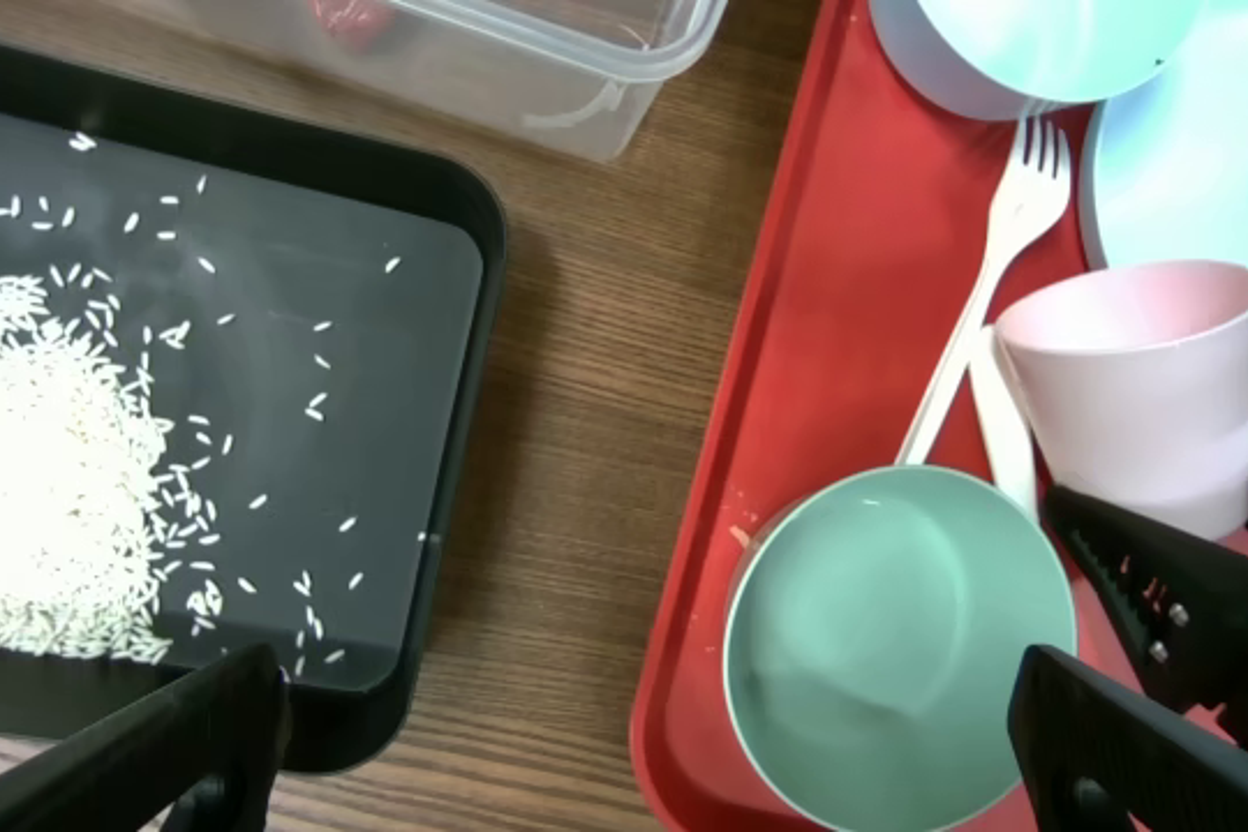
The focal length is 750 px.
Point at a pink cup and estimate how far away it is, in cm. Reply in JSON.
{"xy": [1149, 463], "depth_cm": 23.6}
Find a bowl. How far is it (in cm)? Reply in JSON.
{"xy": [902, 588], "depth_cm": 28.0}
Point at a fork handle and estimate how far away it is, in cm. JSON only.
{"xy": [948, 370], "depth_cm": 28.6}
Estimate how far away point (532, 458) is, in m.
0.268
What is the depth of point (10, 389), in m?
0.237
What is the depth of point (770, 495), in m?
0.279
